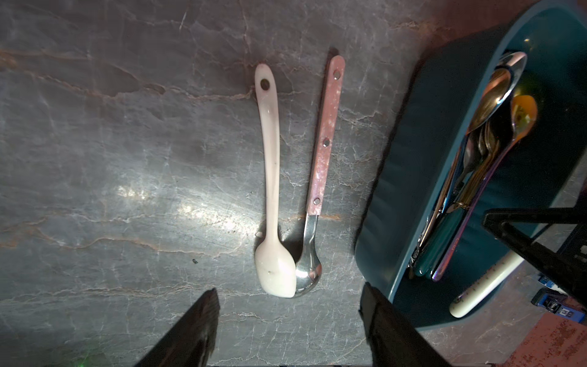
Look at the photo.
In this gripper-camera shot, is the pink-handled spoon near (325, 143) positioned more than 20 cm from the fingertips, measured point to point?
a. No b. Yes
a
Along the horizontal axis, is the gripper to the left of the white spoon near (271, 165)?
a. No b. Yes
a
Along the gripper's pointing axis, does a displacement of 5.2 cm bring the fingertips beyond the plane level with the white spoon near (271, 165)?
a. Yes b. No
b
